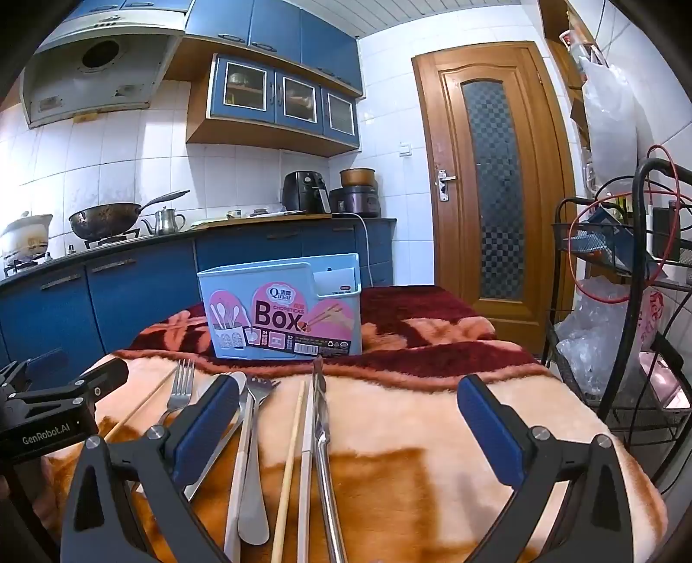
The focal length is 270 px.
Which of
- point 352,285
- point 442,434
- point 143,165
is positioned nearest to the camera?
point 442,434

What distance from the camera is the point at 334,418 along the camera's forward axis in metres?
0.185

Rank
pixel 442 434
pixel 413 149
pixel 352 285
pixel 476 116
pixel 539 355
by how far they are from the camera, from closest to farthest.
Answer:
pixel 442 434 < pixel 352 285 < pixel 476 116 < pixel 539 355 < pixel 413 149

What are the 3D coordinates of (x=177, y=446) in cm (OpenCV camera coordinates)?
(-4.9, 4.2, 5.7)

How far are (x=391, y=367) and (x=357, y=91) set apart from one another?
1.904m

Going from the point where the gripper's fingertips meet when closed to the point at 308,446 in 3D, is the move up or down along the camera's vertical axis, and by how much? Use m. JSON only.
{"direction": "down", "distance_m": 0.058}

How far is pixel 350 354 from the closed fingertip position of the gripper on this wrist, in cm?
16.6

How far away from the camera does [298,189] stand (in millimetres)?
1295

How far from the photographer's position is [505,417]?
6.8 centimetres

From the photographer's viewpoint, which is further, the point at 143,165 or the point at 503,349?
the point at 143,165

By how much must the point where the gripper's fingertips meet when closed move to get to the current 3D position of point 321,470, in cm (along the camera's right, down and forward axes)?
(-1.5, 6.1, 0.1)

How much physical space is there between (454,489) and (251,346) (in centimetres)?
25.4

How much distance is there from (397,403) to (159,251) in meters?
0.790

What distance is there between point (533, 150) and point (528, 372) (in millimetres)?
1398

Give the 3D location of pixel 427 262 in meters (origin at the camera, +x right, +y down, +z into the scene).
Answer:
(0.496, -0.234, 1.580)

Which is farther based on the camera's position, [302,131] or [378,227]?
[378,227]

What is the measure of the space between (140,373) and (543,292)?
1588 millimetres

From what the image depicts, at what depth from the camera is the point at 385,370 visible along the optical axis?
249 millimetres

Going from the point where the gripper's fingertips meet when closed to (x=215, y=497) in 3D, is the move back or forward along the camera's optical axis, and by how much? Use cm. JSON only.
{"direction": "back", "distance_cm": 2.1}

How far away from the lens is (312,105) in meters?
1.244

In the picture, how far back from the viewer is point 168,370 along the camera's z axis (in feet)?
0.840

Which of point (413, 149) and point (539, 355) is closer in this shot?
point (539, 355)

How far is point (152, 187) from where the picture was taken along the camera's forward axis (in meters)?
0.937

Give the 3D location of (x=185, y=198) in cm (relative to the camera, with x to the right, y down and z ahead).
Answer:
(-81.3, -51.4, 108.9)

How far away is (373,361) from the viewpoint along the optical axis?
0.266 m

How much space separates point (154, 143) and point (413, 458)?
1.519 metres

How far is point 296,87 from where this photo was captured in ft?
3.714
